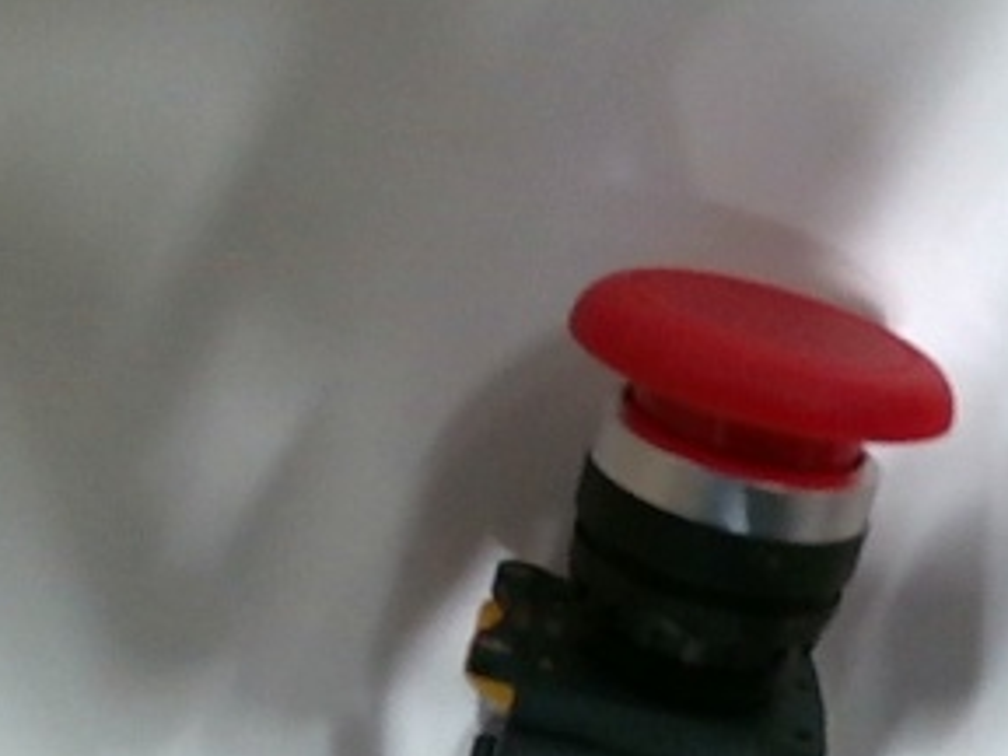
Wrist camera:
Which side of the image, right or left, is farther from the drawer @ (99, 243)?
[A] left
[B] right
B
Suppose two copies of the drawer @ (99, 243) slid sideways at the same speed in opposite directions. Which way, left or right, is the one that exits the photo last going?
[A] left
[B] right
B
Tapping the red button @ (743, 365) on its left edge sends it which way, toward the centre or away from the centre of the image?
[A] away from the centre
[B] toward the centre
A
